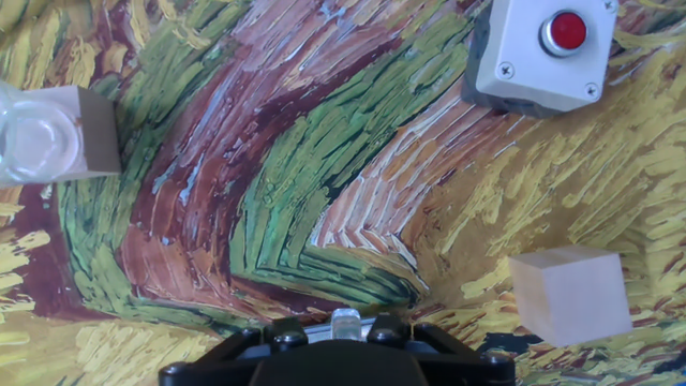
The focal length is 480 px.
Camera distance of the surface at (360, 123)? Reply in plain English.
Looks like 0.399 m.
Guess how far the surface at (154, 142) is from the lens. Reply in plain English.
Depth: 0.388 m.
How far is the surface at (252, 132) from the surface at (19, 221)? Reply in plain English.
Approximately 0.194 m.
